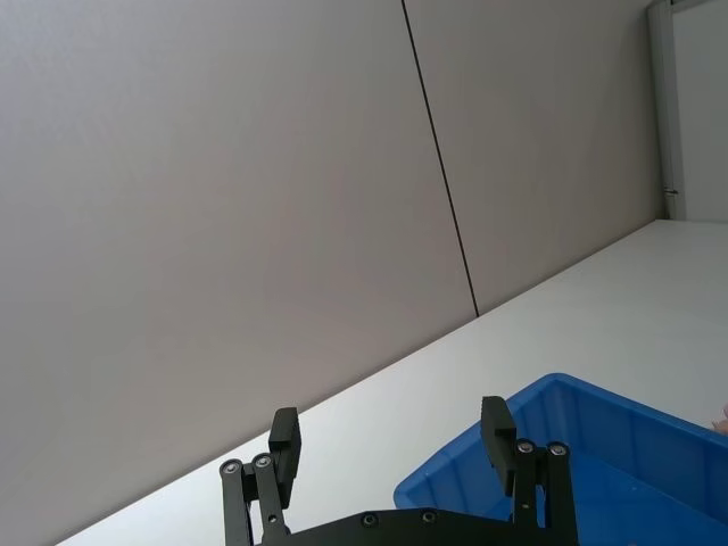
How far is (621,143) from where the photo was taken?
719mm

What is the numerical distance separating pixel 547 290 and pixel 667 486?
1.228ft

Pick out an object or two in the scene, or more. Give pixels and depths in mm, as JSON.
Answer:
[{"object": "paler wall panel", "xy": [697, 104], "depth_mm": 653}]

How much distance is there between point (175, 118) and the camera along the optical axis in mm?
446

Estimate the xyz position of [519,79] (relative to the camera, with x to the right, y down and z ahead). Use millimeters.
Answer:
(213, -260, 618)

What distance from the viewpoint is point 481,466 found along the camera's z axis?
330mm

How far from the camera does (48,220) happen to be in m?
0.408

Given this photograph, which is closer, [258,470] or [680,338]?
[258,470]

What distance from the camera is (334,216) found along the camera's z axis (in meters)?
0.534

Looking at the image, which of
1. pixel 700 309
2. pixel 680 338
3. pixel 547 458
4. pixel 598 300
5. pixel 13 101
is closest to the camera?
pixel 547 458

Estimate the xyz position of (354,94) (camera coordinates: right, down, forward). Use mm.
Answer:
(-14, -201, 524)

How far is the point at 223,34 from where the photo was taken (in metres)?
0.455

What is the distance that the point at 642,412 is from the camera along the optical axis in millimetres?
308

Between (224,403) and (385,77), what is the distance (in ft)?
1.392

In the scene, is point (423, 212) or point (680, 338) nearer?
point (680, 338)

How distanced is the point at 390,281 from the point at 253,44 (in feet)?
1.033

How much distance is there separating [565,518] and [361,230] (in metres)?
0.439

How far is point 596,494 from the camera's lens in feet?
1.094
